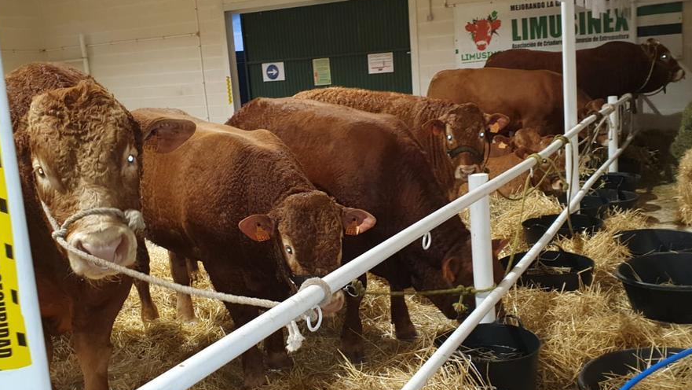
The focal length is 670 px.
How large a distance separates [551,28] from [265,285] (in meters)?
7.86

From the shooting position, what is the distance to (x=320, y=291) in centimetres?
151

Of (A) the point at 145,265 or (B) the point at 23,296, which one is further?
(A) the point at 145,265

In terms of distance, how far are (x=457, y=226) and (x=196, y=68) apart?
32.7 ft

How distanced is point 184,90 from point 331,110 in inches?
363

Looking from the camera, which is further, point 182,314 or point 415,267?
point 182,314

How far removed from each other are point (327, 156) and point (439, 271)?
0.93 metres

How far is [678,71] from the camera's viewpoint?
29.6 feet

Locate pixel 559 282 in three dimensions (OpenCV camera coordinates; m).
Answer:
(1.25, 0.51, 3.93)

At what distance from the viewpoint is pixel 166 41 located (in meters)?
12.8

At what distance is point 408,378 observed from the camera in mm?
2899

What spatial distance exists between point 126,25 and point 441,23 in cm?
630

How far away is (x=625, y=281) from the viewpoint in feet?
11.7

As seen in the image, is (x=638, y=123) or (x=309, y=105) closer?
(x=309, y=105)

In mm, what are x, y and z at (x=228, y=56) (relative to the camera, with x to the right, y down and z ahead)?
(-2116, -2512, 12244)

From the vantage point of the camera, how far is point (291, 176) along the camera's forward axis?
10.4ft

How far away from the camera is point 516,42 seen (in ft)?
33.1

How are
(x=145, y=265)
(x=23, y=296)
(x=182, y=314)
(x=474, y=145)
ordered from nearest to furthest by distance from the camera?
(x=23, y=296) < (x=145, y=265) < (x=182, y=314) < (x=474, y=145)

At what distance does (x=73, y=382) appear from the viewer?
3.47 meters

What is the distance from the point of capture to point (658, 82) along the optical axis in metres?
8.94

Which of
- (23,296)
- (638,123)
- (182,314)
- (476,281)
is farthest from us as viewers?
(638,123)

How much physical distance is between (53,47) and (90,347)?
12875 mm

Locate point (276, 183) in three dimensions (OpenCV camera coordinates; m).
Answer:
(-0.32, -0.05, 3.15)
